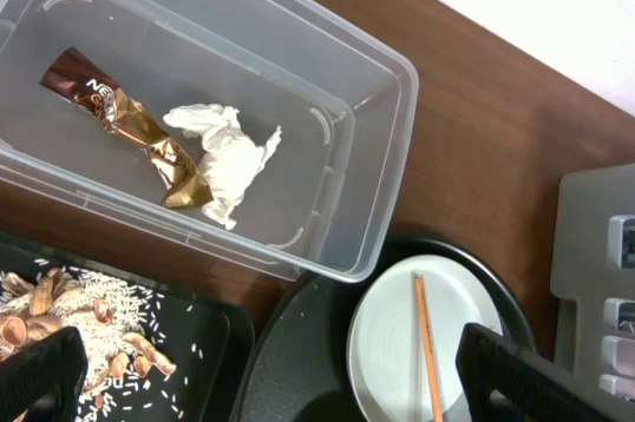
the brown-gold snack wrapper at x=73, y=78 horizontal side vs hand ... left
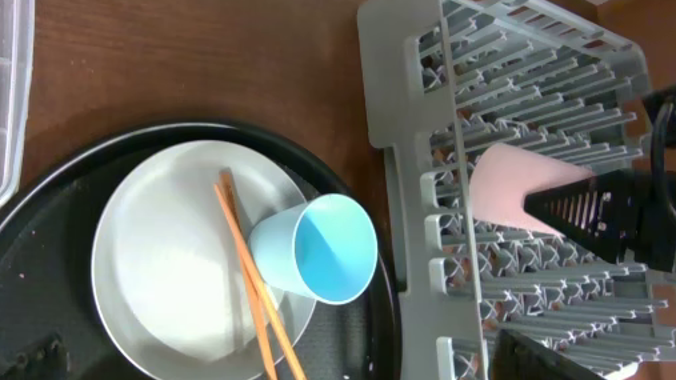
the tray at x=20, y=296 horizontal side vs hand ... left
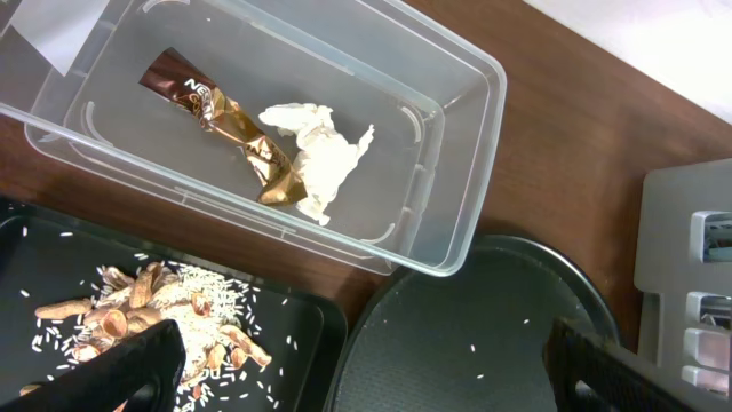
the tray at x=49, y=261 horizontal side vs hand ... left
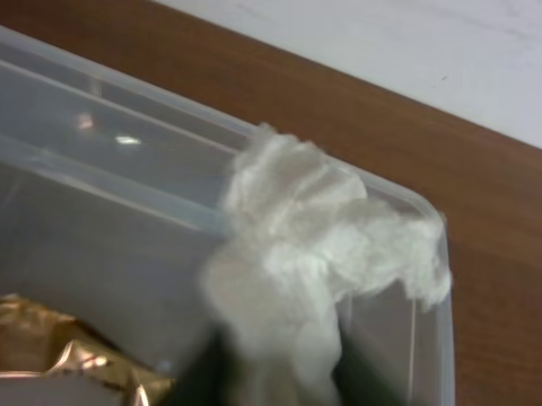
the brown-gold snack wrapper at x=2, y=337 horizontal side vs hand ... left
